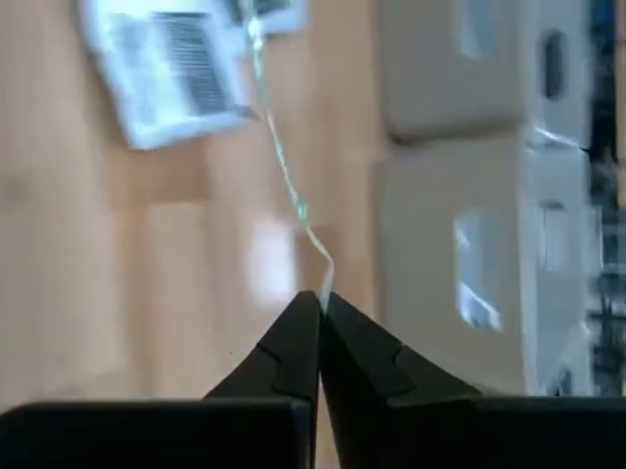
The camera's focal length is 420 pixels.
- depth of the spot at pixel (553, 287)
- Around 349 mm.
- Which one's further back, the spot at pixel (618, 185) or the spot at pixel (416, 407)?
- It's the spot at pixel (618, 185).
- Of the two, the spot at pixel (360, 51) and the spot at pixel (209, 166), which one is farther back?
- The spot at pixel (360, 51), by depth.
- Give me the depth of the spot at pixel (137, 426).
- I'd say 34 mm.
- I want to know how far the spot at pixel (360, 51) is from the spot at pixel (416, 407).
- That's roughly 228 mm.
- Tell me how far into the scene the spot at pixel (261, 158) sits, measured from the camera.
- It's about 175 mm away.
